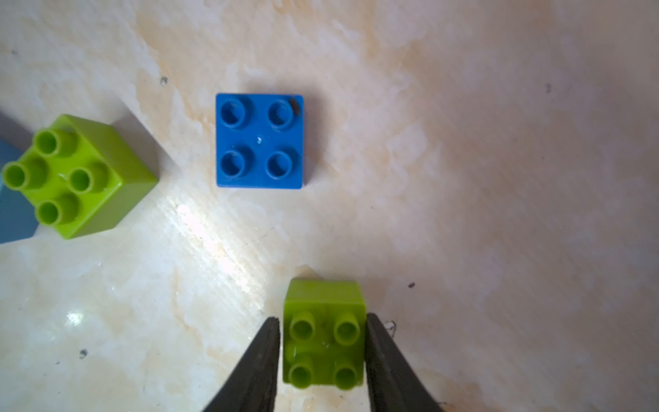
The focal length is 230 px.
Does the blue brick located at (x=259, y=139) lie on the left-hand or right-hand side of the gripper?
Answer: Left, I think.
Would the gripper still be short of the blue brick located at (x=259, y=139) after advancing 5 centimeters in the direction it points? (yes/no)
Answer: no
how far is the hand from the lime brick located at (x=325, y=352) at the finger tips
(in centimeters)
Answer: Approximately 1.0 centimeters.
